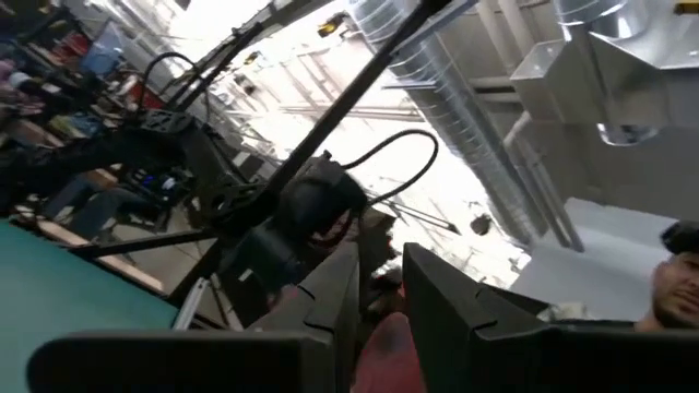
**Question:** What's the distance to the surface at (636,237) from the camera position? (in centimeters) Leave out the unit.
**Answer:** 282.8

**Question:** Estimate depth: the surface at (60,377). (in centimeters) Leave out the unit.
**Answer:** 3.5

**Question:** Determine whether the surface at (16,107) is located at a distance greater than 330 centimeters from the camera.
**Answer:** No.

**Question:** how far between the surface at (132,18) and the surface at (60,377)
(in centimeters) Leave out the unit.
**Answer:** 574.8

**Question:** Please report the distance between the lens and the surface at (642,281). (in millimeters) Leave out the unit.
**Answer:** 2626

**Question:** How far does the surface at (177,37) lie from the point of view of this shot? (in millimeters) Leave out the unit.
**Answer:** 4492

